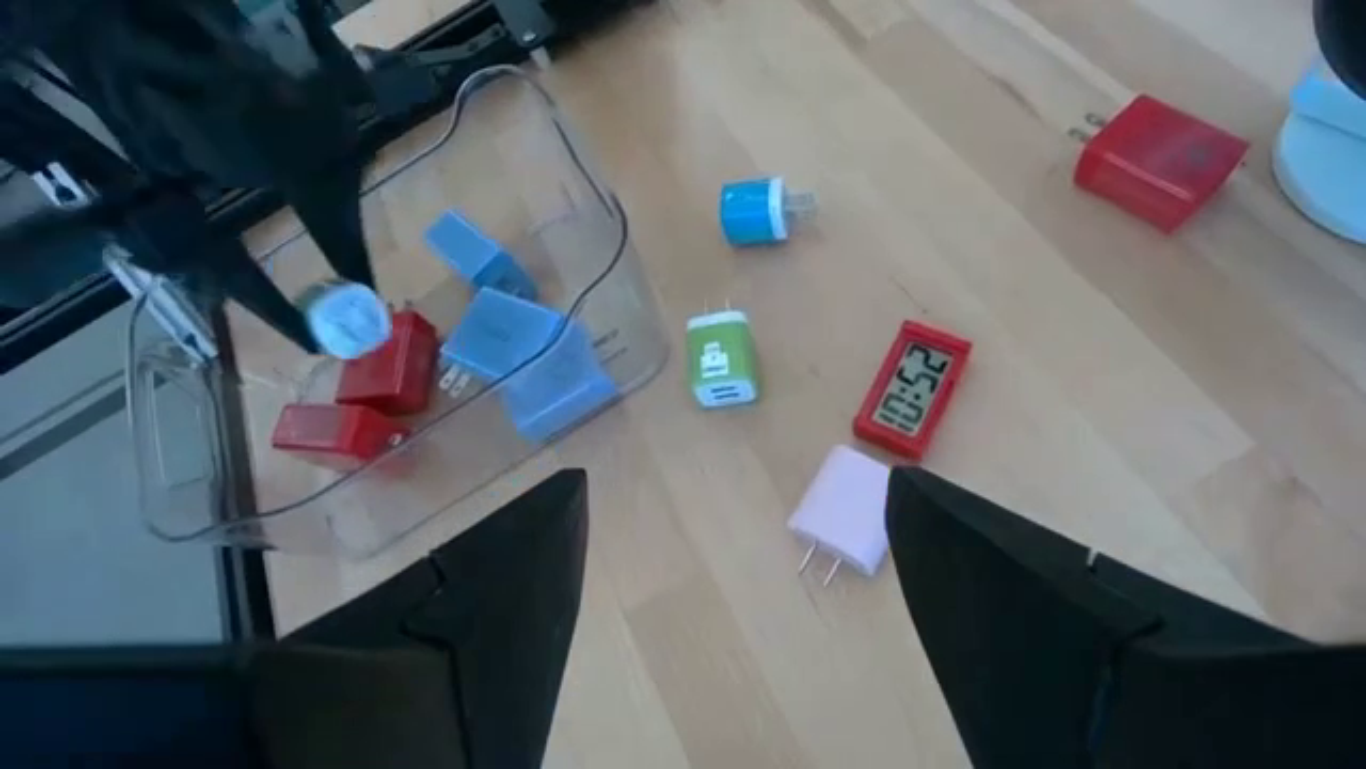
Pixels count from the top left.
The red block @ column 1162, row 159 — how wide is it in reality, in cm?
The red block @ column 1162, row 159: about 6.0 cm.
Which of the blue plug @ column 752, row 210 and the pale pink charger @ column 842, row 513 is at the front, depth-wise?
The pale pink charger is closest.
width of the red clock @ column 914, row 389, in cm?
I'd put it at 3.5 cm.
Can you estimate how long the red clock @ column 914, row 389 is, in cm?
Best guess, 6.5 cm.
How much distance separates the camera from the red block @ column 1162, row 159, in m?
It's about 0.331 m away.
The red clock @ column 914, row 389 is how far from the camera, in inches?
I'd estimate 13.1 in.
